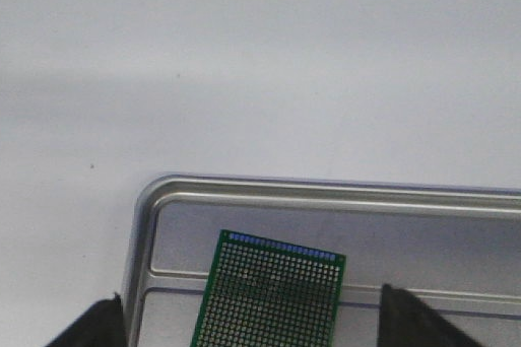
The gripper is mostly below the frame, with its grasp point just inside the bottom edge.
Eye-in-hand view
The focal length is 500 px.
### how far is the grey metal tray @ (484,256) away from the gripper tips
Use cm. Answer in JSON.
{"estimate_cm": 15.6}

